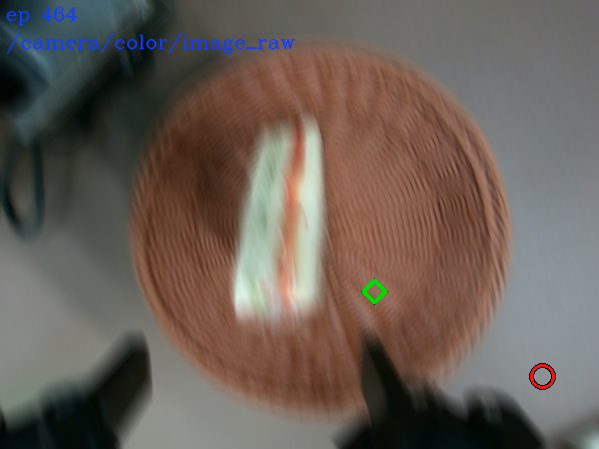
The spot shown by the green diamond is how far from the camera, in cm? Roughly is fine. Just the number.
32

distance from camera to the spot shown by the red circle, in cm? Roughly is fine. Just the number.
33

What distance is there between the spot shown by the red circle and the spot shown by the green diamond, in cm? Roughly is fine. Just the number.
18

